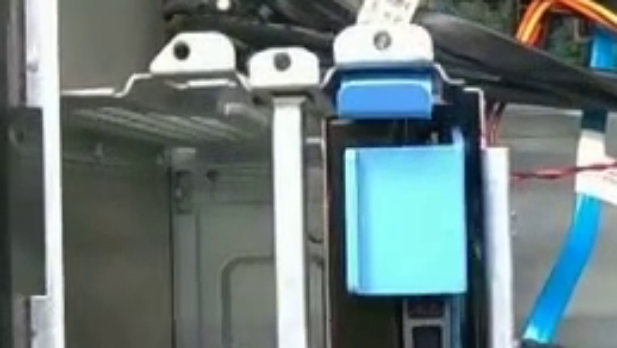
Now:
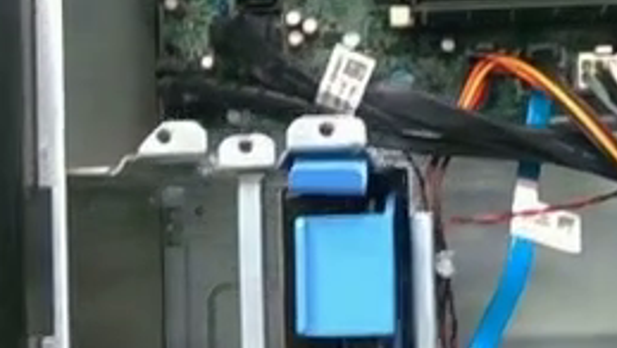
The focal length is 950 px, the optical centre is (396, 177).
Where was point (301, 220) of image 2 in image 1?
[352, 152]
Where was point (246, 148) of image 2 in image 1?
[283, 65]
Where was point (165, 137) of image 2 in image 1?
[183, 51]
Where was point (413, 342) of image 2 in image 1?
[486, 305]
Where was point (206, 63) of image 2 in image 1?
[221, 5]
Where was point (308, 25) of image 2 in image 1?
out of view
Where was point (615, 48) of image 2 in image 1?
out of view
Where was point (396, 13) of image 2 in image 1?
out of view
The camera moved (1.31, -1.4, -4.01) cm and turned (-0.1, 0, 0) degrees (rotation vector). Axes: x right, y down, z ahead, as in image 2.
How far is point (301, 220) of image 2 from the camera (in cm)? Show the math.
Match in image 1: (352, 152)
Lens distortion: small
Without the rotation = (352, 152) rotated by (0.1, 0, 0) degrees = (352, 150)
Disparity in y = 150 - 220 = -70 px
Pixels from centre = 150 - 177 = -27 px
Depth = (focal length × move down - pixels from centre × move ahead) / disparity = (950 × (-1.4) - (-27) × (-4.01)) / (-70) = (-1330 - 108.27) / (-70) = -1438.27 / (-70) = 20.5 cm
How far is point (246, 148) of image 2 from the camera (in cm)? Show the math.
Match in image 1: (283, 65)
Lens distortion: small
Without the rotation = (283, 65) rotated by (0.1, 0, 0) degrees = (283, 63)
Disparity in y = 63 - 148 = -85 px
Pixels from centre = 63 - 177 = -114 px
Depth = (focal length × move down - pixels from centre × move ahead) / disparity = (950 × (-1.4) - (-114) × (-4.01)) / (-85) = (-1330 - 457.14) / (-85) = -1787.14 / (-85) = 21.0 cm
